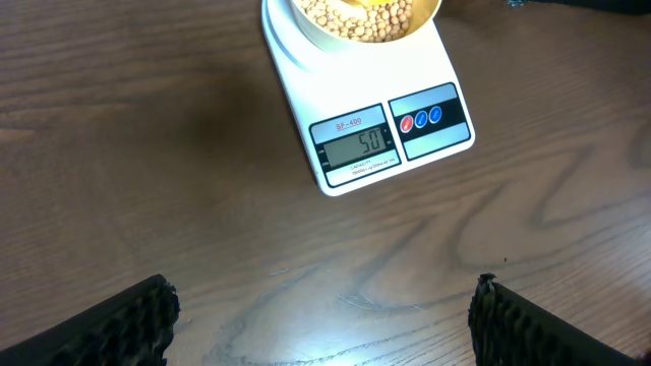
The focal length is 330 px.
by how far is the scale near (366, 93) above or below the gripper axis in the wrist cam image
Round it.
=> 2cm up.
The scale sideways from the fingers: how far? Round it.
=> 3cm right, more or less.
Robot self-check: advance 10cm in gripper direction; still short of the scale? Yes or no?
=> yes
